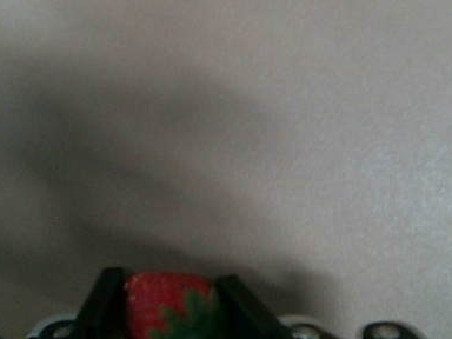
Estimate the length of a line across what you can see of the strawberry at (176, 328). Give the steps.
Actual size: about 2.8 cm
Edges: (125, 328), (221, 328)
Apparent size = 221 - 125 = 96 px
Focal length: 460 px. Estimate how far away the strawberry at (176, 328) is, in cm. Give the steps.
Distance from the camera = focal length * actual size / apparent size = 460 * 2.8 / 96 = 13.4 cm
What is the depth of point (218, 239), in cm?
14.9
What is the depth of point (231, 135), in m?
0.151
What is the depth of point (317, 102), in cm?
14.8
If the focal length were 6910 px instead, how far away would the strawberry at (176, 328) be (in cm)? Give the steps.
Distance from the camera = focal length * actual size / apparent size = 6910 * 2.8 / 96 = 201.5 cm
